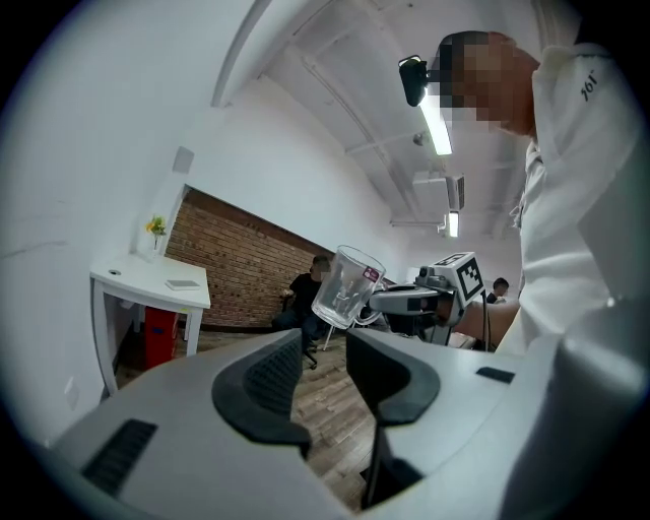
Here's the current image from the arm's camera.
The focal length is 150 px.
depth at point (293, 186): 1.72 m
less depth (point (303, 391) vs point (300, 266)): point (303, 391)
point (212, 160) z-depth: 1.11 m
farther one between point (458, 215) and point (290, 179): point (458, 215)
